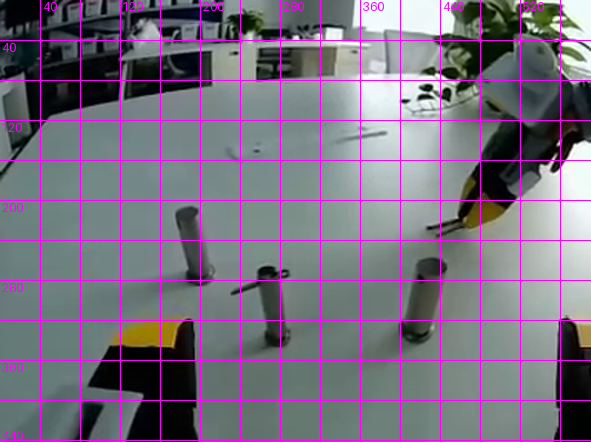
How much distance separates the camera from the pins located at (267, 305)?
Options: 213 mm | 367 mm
213 mm
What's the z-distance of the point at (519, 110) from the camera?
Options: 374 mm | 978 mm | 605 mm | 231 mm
231 mm
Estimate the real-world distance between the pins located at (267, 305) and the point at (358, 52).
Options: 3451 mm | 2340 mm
3451 mm
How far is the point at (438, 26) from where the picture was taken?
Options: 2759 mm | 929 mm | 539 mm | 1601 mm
2759 mm
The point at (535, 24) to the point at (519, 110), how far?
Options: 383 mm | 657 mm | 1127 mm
657 mm
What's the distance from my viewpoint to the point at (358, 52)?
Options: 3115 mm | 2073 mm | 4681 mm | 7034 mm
3115 mm
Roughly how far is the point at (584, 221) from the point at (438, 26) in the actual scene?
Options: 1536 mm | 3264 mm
3264 mm
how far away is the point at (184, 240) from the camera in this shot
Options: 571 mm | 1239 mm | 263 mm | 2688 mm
263 mm
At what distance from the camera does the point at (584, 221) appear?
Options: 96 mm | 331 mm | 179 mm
331 mm
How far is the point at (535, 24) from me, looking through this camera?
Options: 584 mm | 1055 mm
584 mm
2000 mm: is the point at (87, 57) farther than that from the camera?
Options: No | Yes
Yes
